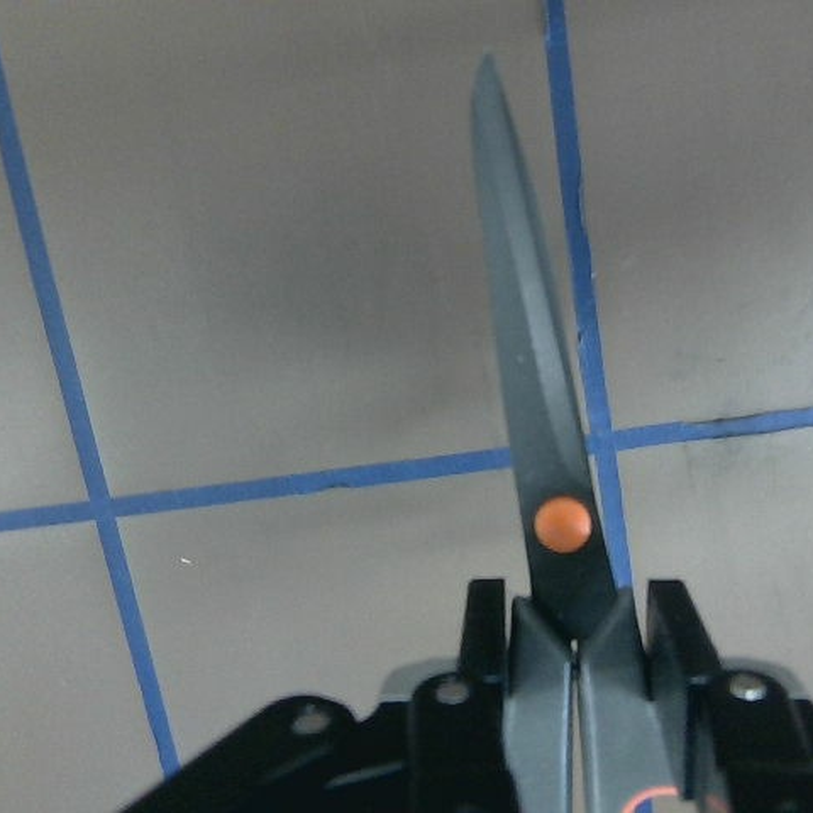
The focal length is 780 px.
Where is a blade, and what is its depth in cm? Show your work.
Pixel: (571, 583)
Opposite edges: (499, 352), (564, 342)
Apparent span = √((564 − 499)² + (352 − 342)²) = 66 px
Actual span ≈ 1.2 cm
Depth = focal length × actual span ÷ apparent span = 780 × 1.2 ÷ 66 = 14.2 cm
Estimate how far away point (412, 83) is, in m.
0.337
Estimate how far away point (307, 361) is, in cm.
35.6
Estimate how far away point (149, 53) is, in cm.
33.5
